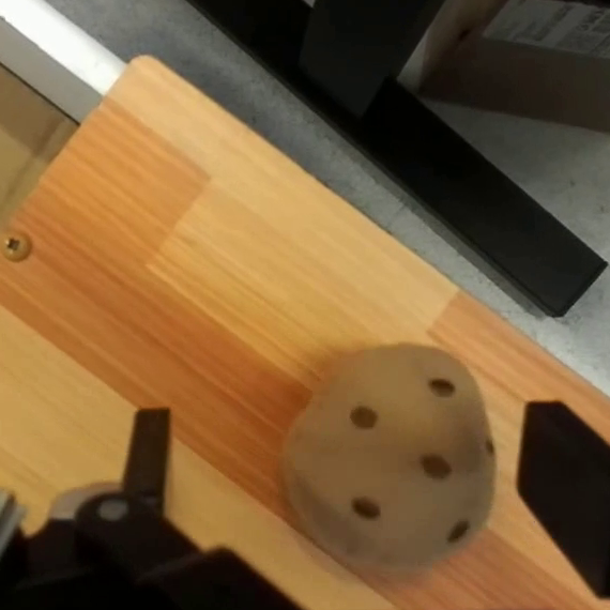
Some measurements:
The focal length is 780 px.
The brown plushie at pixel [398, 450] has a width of 5 centimetres.
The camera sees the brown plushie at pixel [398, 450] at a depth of 20 centimetres.
